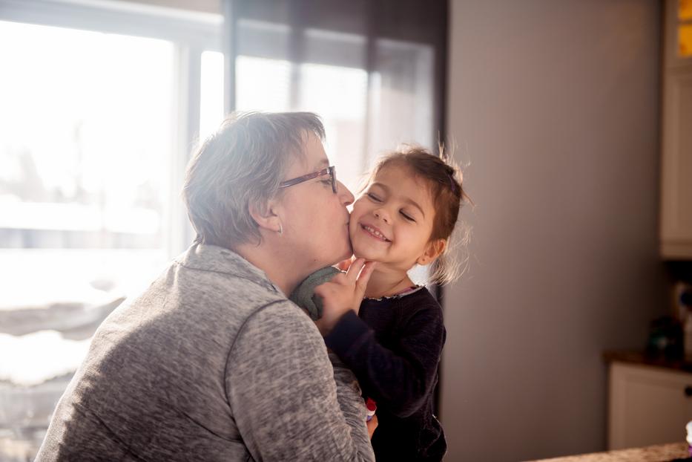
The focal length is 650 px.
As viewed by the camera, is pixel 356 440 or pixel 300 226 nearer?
pixel 356 440

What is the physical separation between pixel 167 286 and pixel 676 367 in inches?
116

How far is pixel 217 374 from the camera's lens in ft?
3.19

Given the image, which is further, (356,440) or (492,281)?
(492,281)

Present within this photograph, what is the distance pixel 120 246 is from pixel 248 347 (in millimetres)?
2283

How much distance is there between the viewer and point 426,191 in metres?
1.65

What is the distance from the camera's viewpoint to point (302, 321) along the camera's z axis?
3.34 ft

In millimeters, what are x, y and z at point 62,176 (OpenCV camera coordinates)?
(-1270, -244, 2908)

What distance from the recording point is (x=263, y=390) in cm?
95

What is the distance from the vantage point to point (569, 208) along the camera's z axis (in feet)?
12.0

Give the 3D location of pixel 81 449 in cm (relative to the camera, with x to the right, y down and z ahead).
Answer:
(-41, 34, 101)

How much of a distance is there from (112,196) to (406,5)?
65.7 inches

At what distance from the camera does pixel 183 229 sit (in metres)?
3.17

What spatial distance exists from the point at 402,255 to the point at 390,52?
1.82 metres

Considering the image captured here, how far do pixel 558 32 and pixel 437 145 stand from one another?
107 cm

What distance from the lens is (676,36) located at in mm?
3736

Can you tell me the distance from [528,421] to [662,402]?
0.68 metres

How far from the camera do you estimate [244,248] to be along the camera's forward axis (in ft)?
4.01

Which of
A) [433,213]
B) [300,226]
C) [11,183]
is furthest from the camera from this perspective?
[11,183]

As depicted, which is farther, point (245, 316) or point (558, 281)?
point (558, 281)

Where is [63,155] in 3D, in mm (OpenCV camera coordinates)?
(-1271, -339, 2918)

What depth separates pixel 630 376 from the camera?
354 centimetres

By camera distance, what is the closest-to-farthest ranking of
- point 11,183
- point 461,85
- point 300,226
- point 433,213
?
point 300,226 → point 433,213 → point 11,183 → point 461,85
